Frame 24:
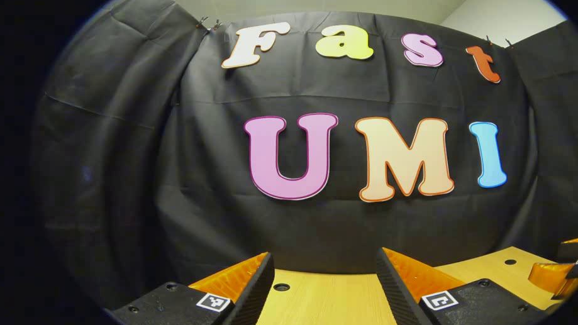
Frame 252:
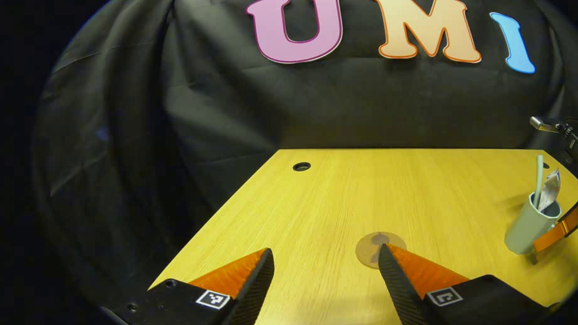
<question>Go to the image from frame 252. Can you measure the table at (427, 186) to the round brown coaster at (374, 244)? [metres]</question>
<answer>approximately 0.221 metres</answer>
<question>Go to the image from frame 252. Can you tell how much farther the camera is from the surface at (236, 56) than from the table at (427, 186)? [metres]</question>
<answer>approximately 0.199 metres</answer>
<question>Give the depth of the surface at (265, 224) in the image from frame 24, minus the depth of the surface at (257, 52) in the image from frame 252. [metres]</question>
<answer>0.106 metres</answer>
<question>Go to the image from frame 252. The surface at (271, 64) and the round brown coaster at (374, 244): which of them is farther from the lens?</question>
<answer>the surface at (271, 64)</answer>
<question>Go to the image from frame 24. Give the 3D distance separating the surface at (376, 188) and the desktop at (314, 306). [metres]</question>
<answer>approximately 0.451 metres</answer>
